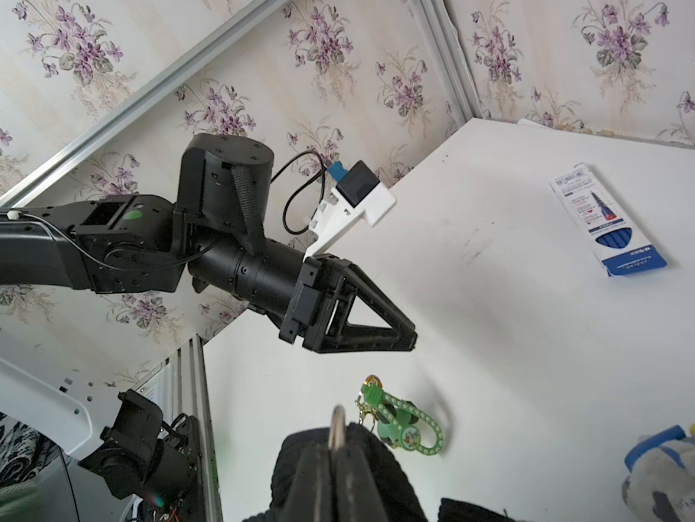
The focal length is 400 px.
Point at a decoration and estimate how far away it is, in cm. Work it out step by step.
Position in the image: (401, 425)
Opposite edges: (359, 395), (441, 452)
Size in the image = sqrt((441 - 359)^2 + (452 - 395)^2) = 100 px
True size: about 9.6 cm
Distance = focal length * true size / size in the image = 400 * 9.6 / 100 = 38.4 cm
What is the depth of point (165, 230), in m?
0.333
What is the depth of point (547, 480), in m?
0.325
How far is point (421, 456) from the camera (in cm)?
39.4
